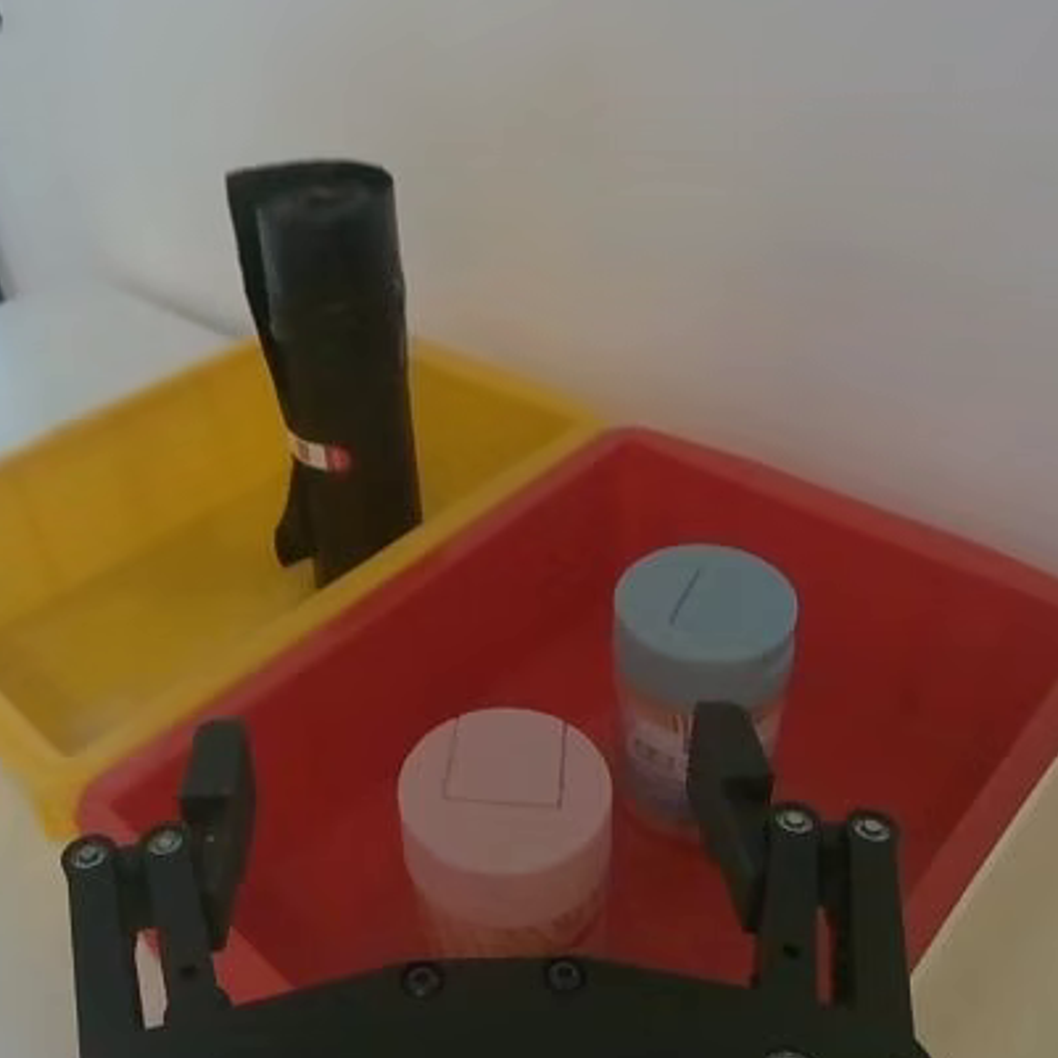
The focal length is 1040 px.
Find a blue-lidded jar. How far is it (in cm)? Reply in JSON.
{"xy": [703, 613], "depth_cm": 27.6}
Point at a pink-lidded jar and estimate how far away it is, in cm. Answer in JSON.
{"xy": [505, 795], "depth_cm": 23.1}
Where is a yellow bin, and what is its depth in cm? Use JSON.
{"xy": [75, 592], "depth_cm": 43.9}
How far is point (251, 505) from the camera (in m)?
0.48
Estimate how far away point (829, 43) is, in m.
0.31
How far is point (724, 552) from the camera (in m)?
0.29
